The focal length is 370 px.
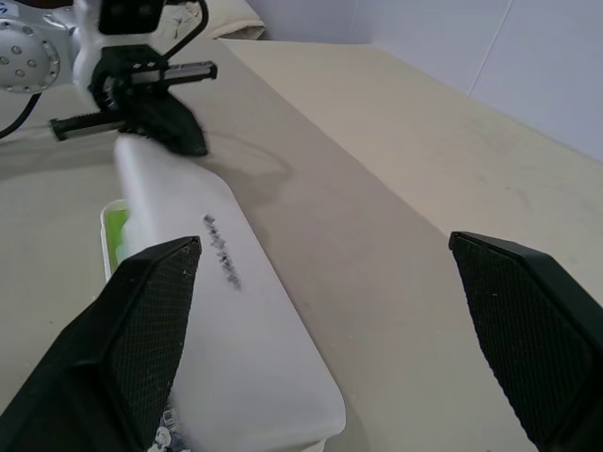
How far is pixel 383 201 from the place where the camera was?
1.234 feet

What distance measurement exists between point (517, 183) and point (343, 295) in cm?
34.4

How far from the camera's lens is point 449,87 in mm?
748

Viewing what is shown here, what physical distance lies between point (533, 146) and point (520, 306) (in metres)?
0.63

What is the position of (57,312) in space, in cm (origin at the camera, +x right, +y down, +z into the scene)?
(-13.7, 5.0, 21.2)

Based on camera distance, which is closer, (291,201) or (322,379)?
(322,379)

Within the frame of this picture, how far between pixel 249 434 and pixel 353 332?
101 mm

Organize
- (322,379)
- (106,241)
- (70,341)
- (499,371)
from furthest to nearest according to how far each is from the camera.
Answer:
(106,241) → (322,379) → (499,371) → (70,341)

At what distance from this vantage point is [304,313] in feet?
0.79

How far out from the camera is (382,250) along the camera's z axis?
1.020ft

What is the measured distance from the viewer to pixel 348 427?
18.8 centimetres

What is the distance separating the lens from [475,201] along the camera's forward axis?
41.3cm

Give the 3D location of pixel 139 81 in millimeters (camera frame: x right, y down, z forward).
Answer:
(-110, -101, 259)

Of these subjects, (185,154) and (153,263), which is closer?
(153,263)

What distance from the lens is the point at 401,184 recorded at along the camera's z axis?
41.3cm

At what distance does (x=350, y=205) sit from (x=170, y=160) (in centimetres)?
17.2

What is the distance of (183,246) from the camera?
9.2 centimetres

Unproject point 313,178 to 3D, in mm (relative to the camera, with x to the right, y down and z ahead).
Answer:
(17, -48, 385)

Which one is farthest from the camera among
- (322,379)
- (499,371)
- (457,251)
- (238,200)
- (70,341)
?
(238,200)

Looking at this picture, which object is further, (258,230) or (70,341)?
(258,230)

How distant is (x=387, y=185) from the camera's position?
40.5cm

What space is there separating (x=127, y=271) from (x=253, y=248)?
0.17 m

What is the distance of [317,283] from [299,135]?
0.25m
